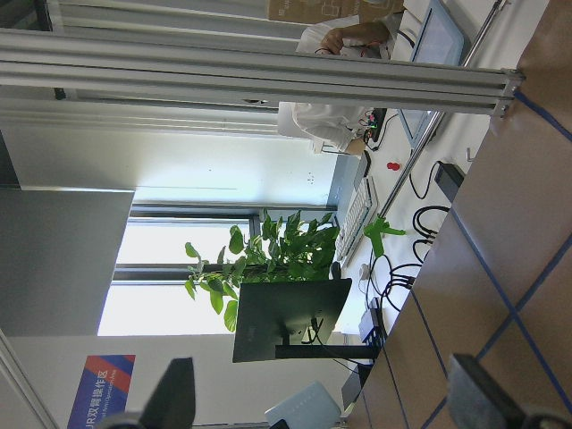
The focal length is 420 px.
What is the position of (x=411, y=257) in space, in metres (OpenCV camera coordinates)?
(0.329, 0.115, 1.108)

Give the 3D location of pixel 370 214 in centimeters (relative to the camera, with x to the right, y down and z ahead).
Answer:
(27.3, -0.2, 137.5)

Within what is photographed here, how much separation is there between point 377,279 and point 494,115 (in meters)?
0.78

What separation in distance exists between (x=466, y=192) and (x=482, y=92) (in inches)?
7.76

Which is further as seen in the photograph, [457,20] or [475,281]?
[457,20]

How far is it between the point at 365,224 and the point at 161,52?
1042 millimetres

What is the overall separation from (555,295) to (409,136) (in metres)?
0.61

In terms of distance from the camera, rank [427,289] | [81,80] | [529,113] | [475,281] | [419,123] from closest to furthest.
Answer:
[81,80], [529,113], [475,281], [427,289], [419,123]

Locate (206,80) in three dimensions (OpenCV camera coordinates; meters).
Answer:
(-0.106, -0.174, 0.540)

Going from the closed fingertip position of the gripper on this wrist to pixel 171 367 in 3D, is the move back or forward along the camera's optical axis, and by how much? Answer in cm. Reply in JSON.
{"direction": "back", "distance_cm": 2.2}

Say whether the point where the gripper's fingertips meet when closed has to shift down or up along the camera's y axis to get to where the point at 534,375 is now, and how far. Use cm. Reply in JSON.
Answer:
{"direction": "down", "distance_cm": 16.4}

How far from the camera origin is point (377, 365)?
3.727 feet

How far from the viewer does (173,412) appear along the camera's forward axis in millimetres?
120

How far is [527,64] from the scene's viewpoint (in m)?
0.58

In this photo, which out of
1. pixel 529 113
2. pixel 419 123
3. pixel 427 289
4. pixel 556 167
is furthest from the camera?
pixel 419 123

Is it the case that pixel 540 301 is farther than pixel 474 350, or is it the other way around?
pixel 474 350

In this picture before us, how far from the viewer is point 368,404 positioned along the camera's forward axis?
1193 millimetres

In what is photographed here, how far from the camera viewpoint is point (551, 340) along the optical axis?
537 mm

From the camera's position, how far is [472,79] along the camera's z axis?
58.2cm

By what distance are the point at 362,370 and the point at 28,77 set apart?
1.17 metres

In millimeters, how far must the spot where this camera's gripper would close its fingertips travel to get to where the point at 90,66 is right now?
478

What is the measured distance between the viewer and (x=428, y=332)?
85.9 centimetres

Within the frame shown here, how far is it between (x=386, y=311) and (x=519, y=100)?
790 mm

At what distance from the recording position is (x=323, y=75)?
0.55 meters

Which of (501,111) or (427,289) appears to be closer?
(501,111)

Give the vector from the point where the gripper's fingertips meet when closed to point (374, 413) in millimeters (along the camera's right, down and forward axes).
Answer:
(227, 494, 991)

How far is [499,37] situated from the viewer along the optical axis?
2.508 feet
